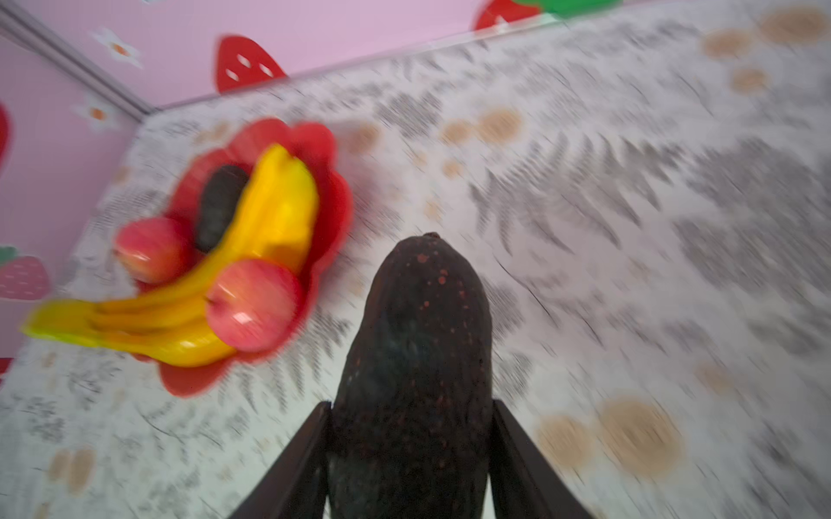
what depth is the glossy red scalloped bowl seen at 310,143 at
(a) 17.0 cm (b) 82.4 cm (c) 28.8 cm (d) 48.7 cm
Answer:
c
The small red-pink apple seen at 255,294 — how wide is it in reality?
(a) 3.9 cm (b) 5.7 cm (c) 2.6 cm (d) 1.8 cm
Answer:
b
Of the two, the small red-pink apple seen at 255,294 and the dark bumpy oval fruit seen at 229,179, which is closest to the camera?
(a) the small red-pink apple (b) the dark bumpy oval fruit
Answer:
a
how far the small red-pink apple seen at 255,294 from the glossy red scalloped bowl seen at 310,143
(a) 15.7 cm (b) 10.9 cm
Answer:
a
